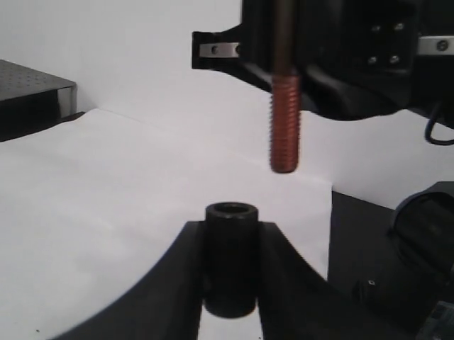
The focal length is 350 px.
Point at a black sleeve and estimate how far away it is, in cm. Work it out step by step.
Pixel: (230, 269)
Edge pixels: (230, 202), (232, 318)
Apparent size = sqrt((232 - 230)**2 + (318 - 202)**2) = 116 px
Actual size ~ 3.6 cm
Depth = focal length * actual size / apparent size = 350 * 3.6 / 116 = 10.9 cm
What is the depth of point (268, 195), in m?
0.634
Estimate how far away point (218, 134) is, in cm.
72.2
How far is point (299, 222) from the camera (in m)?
0.586
